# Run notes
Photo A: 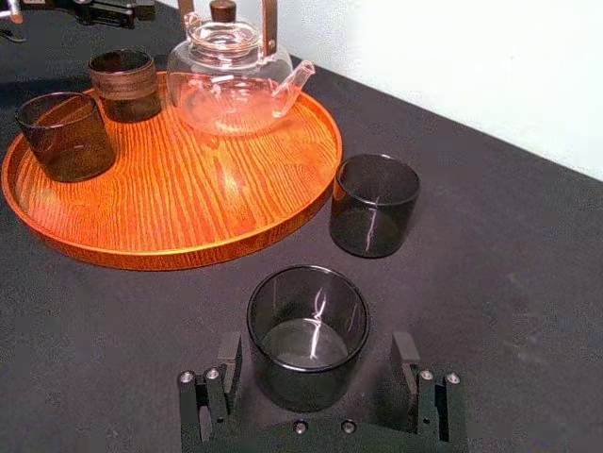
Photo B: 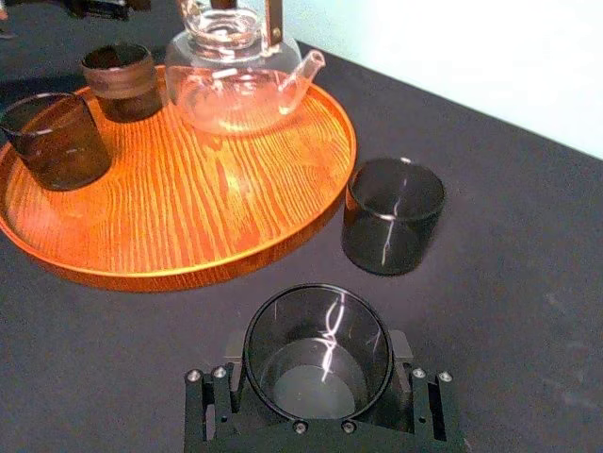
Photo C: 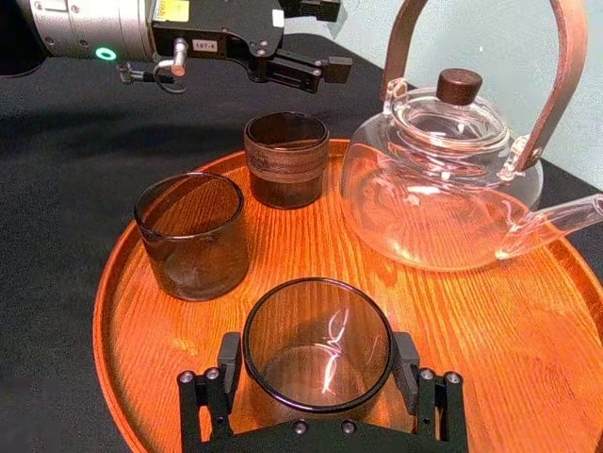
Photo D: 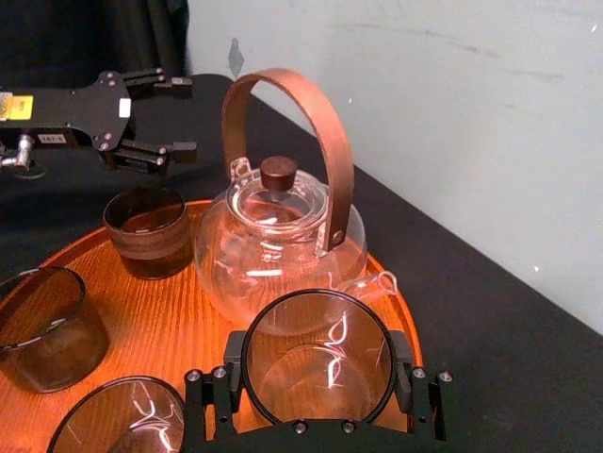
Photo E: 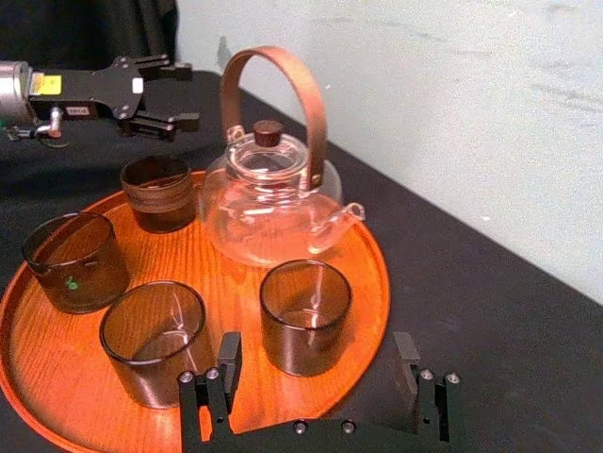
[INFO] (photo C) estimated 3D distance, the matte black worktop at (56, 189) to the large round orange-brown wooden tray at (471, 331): 36.4 centimeters
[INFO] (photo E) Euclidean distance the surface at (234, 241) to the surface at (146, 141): 32.8 centimeters
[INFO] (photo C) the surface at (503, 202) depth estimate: 22.7 centimeters
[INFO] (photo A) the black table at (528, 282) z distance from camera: 28.8 centimeters
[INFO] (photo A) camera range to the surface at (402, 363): 16.2 centimeters
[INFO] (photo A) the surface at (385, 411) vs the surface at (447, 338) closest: the surface at (385, 411)
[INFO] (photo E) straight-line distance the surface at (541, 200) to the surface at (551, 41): 14.2 centimeters
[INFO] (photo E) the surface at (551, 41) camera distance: 30.9 centimeters
